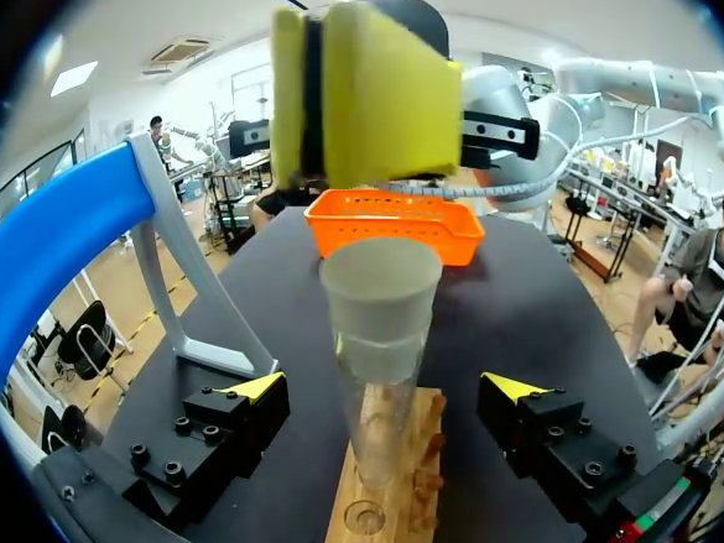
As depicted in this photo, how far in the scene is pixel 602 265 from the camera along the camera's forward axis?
5.070ft

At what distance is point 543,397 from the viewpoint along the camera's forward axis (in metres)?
0.067

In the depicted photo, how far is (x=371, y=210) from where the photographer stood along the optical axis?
0.538 m

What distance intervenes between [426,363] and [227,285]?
0.355 metres

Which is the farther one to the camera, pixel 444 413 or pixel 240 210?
pixel 240 210

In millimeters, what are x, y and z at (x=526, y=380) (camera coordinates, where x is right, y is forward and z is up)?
(189, 242, -126)

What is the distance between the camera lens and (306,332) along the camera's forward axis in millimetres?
333

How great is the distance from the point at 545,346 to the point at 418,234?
0.250m

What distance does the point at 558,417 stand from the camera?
0.185 feet

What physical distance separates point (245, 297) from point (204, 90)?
217.05 inches

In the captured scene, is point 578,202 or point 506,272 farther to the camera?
point 578,202

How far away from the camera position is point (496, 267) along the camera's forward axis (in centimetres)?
42.7

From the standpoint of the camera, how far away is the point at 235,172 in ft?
5.166

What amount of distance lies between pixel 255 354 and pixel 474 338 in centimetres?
25.9

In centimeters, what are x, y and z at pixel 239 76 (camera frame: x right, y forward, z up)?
(-267.6, 396.4, 414.2)

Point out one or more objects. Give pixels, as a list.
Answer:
- test tube (376, 392)
- stopper (381, 282)

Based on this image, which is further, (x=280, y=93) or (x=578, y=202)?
(x=578, y=202)

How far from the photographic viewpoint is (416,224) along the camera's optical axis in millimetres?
383
